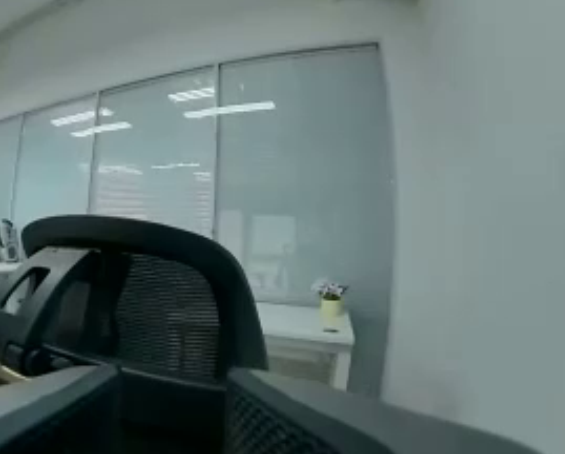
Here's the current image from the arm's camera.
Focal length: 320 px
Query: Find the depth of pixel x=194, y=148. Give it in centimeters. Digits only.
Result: 200.7
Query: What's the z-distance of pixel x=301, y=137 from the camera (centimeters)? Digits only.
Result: 190.4
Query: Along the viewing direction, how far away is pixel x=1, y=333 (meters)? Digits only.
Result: 0.160
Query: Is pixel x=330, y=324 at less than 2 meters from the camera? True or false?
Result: True
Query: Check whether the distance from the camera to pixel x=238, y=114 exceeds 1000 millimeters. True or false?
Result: True
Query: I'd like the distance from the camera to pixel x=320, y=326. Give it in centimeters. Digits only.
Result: 142.7
